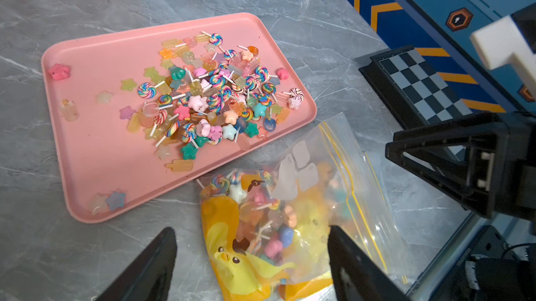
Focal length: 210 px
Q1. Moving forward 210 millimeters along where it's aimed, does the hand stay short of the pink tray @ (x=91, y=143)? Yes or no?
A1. no

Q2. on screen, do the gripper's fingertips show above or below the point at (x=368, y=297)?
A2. In the camera image, the gripper's fingertips are above the point at (x=368, y=297).

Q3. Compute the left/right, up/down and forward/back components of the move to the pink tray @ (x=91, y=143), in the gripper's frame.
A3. Move 21.1 centimeters left, 5.9 centimeters down and 16.7 centimeters forward.

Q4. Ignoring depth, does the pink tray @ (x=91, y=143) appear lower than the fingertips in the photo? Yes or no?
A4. No.

